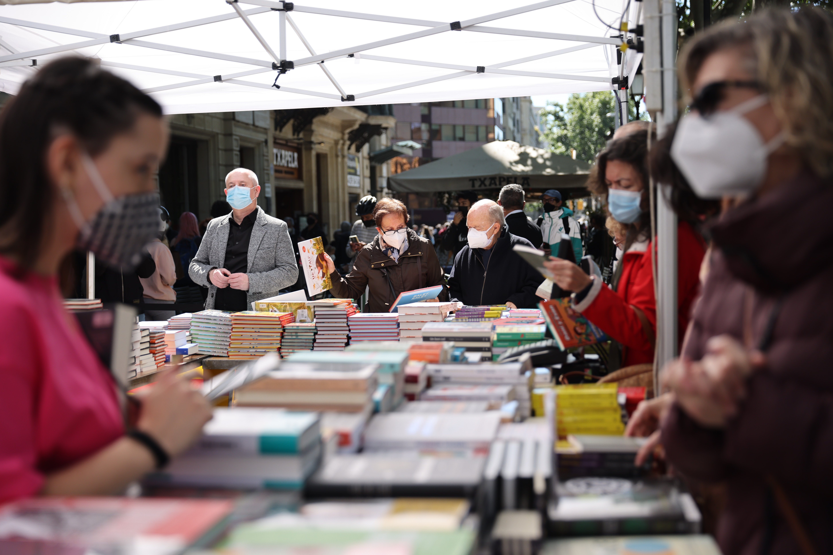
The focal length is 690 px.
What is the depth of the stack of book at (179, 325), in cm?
451.2
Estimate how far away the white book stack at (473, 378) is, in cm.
241.4
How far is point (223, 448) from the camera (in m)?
1.384
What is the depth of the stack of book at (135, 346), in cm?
378.5
